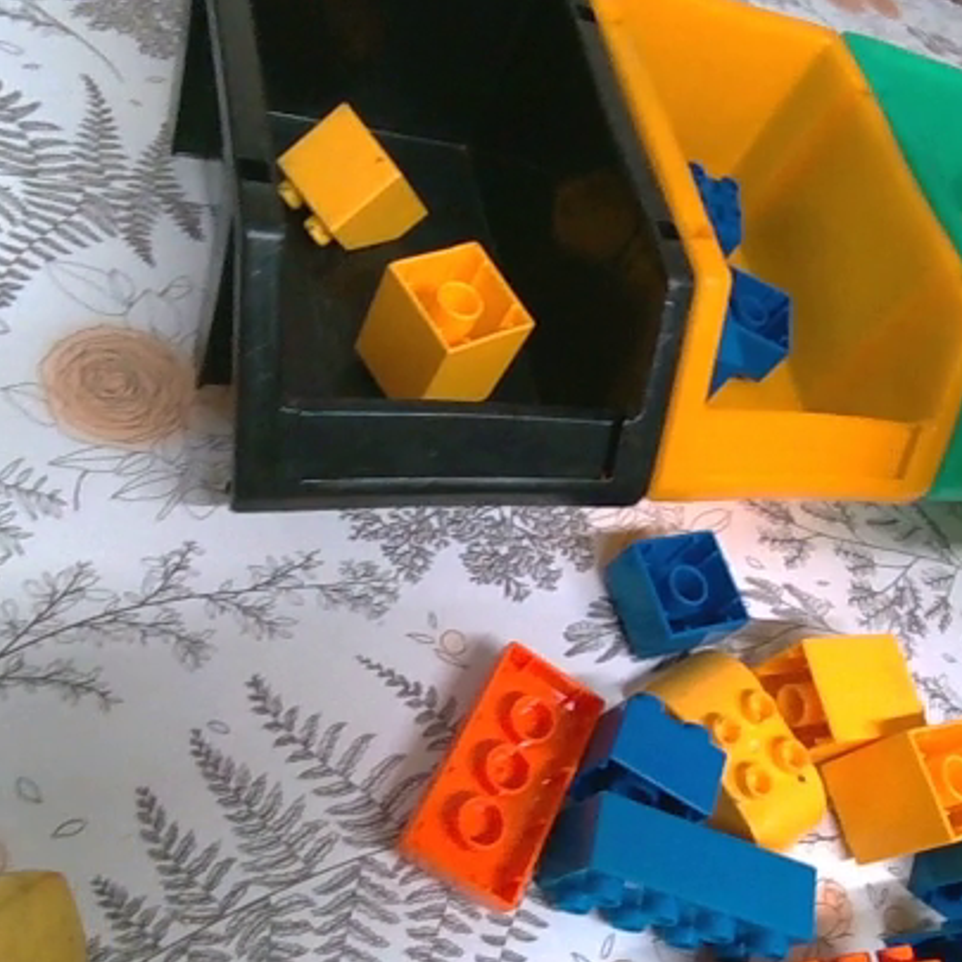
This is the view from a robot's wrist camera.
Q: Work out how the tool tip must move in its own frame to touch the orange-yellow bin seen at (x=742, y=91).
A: In the end effector's own frame, reaching the orange-yellow bin seen at (x=742, y=91) takes a move of 83 mm to the right, 83 mm up and 335 mm forward.
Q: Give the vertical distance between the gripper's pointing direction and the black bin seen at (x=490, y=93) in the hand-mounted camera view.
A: In gripper coordinates, the vertical delta from the gripper's pointing axis to the black bin seen at (x=490, y=93) is 81 mm up.
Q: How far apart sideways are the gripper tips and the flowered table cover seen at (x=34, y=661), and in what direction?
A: The lateral move that lines the hand up with the flowered table cover is 116 mm to the left.
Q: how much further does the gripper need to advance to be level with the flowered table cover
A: The gripper's remaining advance to be level with the flowered table cover is 114 mm.
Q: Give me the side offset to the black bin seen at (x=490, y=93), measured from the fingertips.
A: Laterally, the black bin seen at (x=490, y=93) lies away from the gripper tips by 14 mm to the left.
